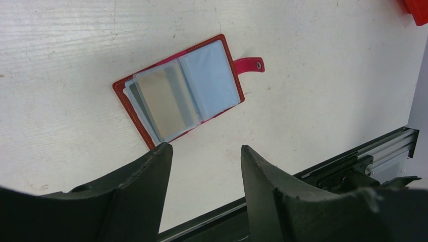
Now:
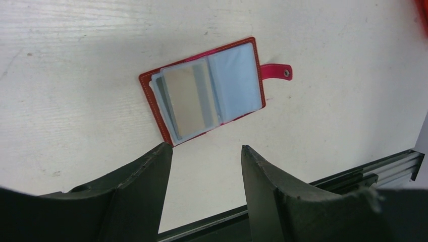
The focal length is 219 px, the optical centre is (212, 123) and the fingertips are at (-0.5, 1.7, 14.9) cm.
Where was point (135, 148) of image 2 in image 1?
[119, 154]
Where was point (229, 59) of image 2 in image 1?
[200, 59]
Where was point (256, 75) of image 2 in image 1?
[230, 71]
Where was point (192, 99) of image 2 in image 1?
[169, 101]
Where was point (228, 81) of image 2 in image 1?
[203, 80]
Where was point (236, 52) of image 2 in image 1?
[207, 50]
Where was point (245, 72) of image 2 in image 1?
[218, 70]
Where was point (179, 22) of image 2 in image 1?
[145, 29]
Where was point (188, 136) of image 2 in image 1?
[170, 137]
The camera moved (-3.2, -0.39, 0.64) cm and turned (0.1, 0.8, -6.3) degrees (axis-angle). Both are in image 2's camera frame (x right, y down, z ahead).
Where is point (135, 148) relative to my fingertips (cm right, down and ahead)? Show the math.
Same point in image 1: (119, 154)
Lens distortion: small
Without the rotation = (119, 154) rotated by (-0.1, -0.8, 6.3) degrees = (112, 144)
Parallax in x = 112 - 135 = -23 px
Pixels from centre = 112 - 212 = -100 px
Depth = (focal length × move right - pixels from centre × move ahead) / parallax = (219 × (-3.2) - (-100) × 0.64) / (-23) = (-700.8 - (-64)) / (-23) = -636.8 / (-23) = 27.7 cm
Right of the camera = (x - centre x) × depth / focal length = (135 - 212) × 27.7 / 219 = -9.7 cm
Down from the camera = (y - centre y) × depth / focal length = (148 - 123) × 27.7 / 219 = 3.2 cm
Offset = (right, down, depth) - fingertips = (-9.7, 3.2, 27.7) - (-0.5, 1.7, 14.9) = (-9.2, 1.5, 12.8) cm
Is that point where the fingertips would close? no
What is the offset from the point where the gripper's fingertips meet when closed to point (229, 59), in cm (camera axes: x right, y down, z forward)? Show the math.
Same point in image 1: (200, 59)
Lens distortion: small
Without the rotation = (200, 59) rotated by (-0.1, -0.8, 6.3) degrees = (204, 58)
Parallax in x = 204 - 229 = -25 px
Pixels from centre = 204 - 212 = -8 px
Depth = (focal length × move right - pixels from centre × move ahead) / parallax = (219 × (-3.2) - (-8) × 0.64) / (-25) = (-700.8 - (-5.12)) / (-25) = -695.68 / (-25) = 27.8 cm
Right of the camera = (x - centre x) × depth / focal length = (229 - 212) × 27.8 / 219 = 2.2 cm
Down from the camera = (y - centre y) × depth / focal length = (59 - 123) × 27.8 / 219 = -8.1 cm
Offset = (right, down, depth) - fingertips = (2.2, -8.1, 27.8) - (-0.5, 1.7, 14.9) = (2.7, -9.8, 12.9) cm
Is that point where the fingertips would close? no
